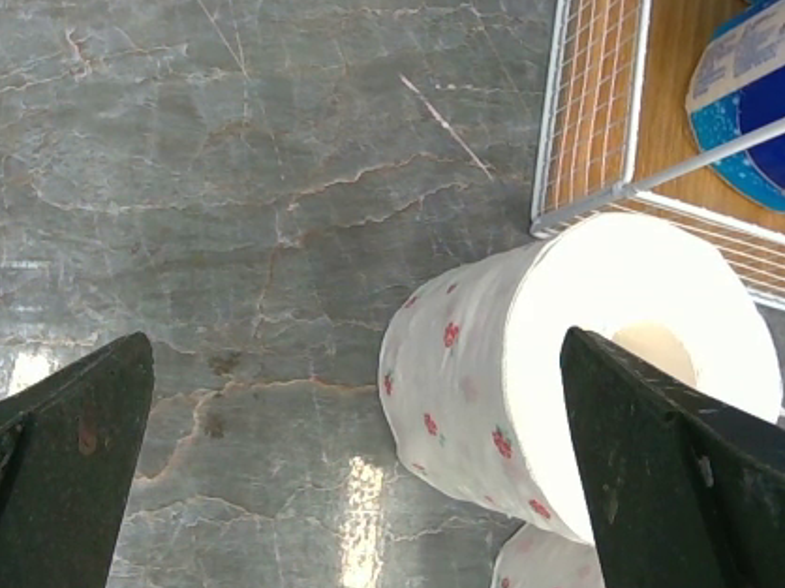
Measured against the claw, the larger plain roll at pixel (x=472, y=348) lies right.
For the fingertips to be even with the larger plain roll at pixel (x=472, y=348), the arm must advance 5.2 cm.
